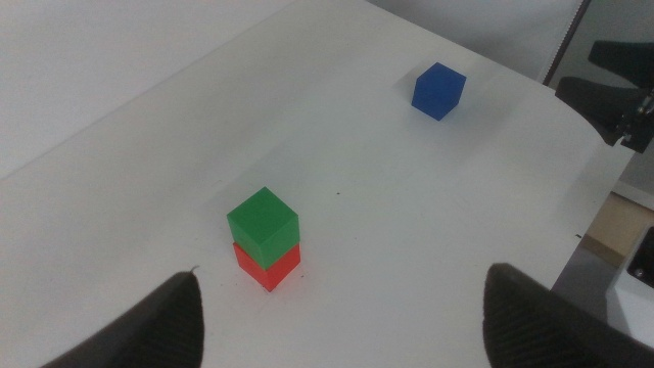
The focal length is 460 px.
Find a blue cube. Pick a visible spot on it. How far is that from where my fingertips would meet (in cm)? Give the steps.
Where the fingertips would meet: at (346, 297), depth ≈ 11.9 cm
Blue cube: at (438, 90), depth ≈ 62.6 cm
Ahead = object depth - fingertip depth = 62.6 - 11.9 = 50.7 cm
Right of the fingertips ≈ 14.1 cm
Down from the fingertips ≈ -15.8 cm
Distance = √(ahead² + right² + down²) = √(50.7² + 14.1² + (-15.8)²) = 54.9 cm
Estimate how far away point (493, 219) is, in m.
0.560
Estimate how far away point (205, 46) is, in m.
0.741
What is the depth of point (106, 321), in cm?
49.5
